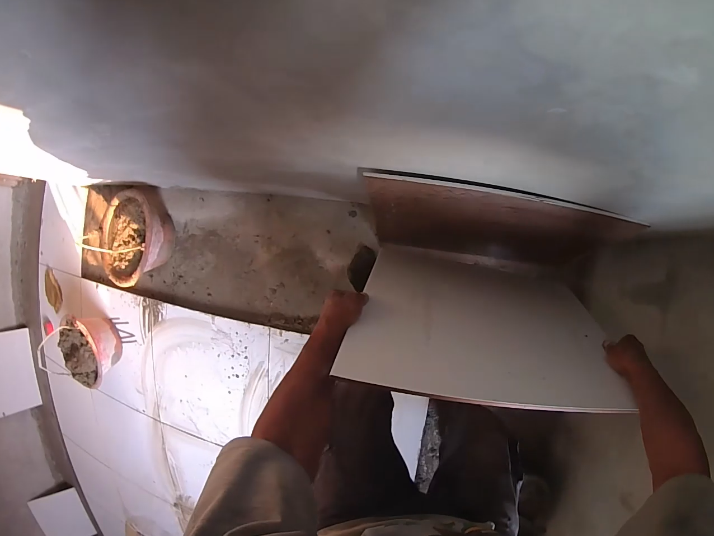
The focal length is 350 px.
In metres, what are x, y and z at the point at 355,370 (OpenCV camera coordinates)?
(-0.004, 0.128, 0.421)

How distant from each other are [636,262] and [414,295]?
21.44 inches

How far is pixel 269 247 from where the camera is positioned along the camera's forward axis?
105.1 cm

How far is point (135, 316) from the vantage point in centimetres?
113.3

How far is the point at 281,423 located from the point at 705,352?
70.2 cm

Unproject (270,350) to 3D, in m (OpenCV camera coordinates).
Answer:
(-0.272, 0.253, 1.029)

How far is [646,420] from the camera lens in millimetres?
307

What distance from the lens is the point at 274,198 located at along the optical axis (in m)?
1.042

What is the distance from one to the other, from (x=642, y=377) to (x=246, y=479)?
1.777ft

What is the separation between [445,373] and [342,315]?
0.169 meters

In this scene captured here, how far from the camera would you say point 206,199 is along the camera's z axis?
109.1cm

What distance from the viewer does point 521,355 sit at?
0.475 meters

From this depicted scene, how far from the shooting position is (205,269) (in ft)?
3.596

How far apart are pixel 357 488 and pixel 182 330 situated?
0.875 m

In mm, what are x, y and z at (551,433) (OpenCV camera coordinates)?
(653, 587, 957)

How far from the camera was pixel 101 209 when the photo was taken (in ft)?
3.944

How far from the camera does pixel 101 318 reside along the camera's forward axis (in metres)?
1.121
